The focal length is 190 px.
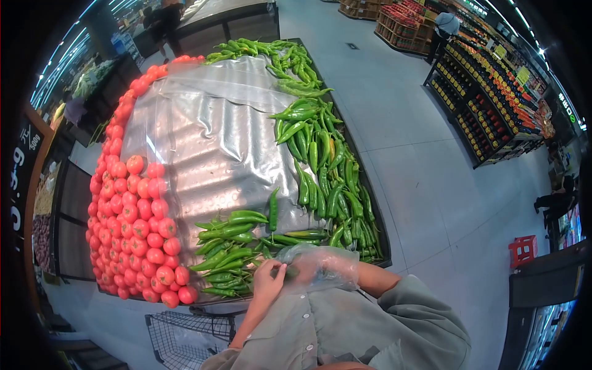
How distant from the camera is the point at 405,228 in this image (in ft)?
5.246

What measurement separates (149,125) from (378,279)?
0.874 metres

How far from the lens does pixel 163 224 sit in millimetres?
498

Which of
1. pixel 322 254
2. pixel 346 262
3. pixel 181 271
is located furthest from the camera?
pixel 181 271

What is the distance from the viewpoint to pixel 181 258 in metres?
0.564

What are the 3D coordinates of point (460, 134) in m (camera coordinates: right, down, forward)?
(2.206, -0.825, 1.893)

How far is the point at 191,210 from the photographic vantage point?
0.562 meters

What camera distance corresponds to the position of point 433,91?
220.4cm

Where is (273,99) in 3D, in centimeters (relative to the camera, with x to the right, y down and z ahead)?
(-12.8, -40.1, 74.7)

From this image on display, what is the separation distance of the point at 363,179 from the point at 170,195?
71.8 centimetres

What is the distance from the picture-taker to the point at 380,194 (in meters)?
1.744

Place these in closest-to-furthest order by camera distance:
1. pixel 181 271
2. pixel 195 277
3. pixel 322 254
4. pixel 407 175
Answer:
pixel 322 254 < pixel 181 271 < pixel 195 277 < pixel 407 175

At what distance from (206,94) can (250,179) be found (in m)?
0.390

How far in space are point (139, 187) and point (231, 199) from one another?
346 mm

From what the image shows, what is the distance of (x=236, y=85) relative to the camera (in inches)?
26.35

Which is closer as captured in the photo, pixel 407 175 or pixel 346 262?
pixel 346 262

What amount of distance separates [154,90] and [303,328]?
2.813 feet

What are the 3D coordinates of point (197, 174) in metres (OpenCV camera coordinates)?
(-0.344, -0.060, 0.553)

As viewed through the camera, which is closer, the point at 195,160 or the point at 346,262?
the point at 346,262

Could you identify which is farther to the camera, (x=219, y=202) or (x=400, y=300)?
(x=219, y=202)

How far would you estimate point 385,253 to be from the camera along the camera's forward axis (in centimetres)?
62.5

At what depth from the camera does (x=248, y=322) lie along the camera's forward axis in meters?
0.394

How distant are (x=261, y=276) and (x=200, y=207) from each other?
1.001 ft
